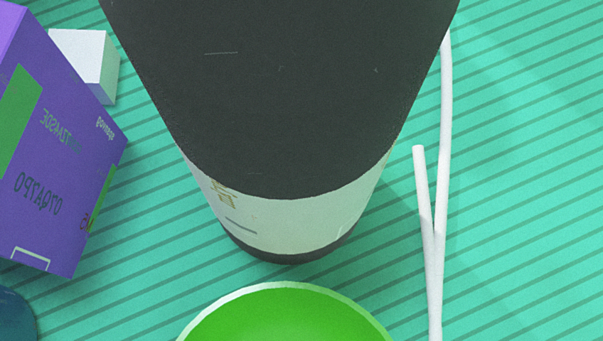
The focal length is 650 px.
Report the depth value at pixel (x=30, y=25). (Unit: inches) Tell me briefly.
The depth at pixel (x=30, y=25) is 9.5 inches.
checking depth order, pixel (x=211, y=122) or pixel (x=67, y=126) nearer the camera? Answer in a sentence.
Between pixel (x=211, y=122) and pixel (x=67, y=126), the one more in the foreground is pixel (x=211, y=122).
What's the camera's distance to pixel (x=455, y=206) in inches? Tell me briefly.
Looking through the camera, pixel (x=455, y=206) is about 14.6 inches away.
